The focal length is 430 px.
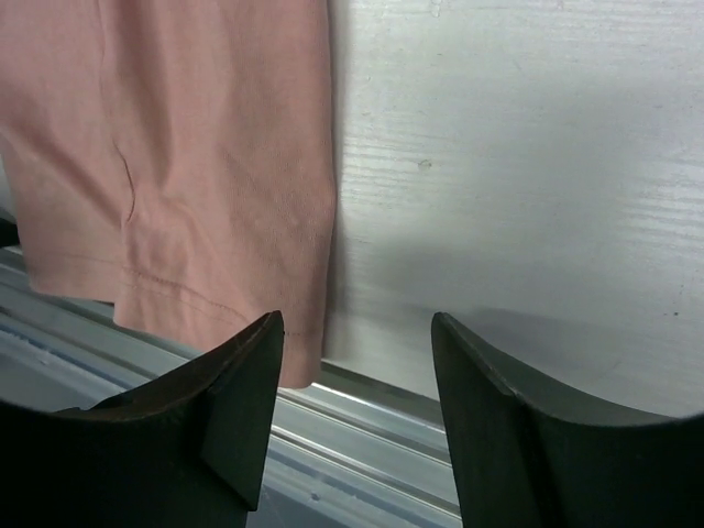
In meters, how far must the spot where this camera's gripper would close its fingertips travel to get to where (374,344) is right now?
0.037

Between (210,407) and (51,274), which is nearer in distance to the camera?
(210,407)

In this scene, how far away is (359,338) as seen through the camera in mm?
185

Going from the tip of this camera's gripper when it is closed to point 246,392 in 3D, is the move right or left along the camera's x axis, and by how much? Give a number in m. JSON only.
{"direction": "left", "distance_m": 0.026}

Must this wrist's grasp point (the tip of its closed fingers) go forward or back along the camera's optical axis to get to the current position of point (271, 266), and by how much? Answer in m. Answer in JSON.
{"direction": "forward", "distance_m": 0.026}

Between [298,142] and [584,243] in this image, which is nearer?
[584,243]

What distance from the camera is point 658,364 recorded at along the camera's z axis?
13.5cm

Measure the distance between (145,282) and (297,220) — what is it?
0.298 feet

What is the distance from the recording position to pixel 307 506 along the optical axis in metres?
0.244

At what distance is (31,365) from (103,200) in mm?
209

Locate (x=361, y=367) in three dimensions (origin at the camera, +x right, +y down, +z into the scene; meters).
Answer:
(0.000, 0.043, 0.192)

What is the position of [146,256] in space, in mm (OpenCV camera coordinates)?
(-105, -7, 211)

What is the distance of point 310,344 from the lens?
0.586 feet

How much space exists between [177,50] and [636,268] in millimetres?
182

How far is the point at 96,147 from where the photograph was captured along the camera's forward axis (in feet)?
0.697

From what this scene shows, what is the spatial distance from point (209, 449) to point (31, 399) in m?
0.397

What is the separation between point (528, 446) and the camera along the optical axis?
0.066m

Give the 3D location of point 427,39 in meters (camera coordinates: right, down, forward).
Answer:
(0.020, -0.069, 0.128)

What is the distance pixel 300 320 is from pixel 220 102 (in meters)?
0.092

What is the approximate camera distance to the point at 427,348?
172 mm

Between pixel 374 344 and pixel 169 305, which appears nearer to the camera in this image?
pixel 374 344

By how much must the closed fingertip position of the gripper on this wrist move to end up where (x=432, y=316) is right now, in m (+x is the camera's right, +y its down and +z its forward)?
(0.029, -0.001, 0.015)

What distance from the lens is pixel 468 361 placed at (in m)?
0.102

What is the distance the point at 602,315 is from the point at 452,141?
0.073 m

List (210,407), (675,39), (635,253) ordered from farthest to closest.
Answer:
(635,253) > (675,39) > (210,407)

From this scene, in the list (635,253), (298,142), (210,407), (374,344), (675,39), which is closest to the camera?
(210,407)

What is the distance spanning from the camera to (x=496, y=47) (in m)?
0.121
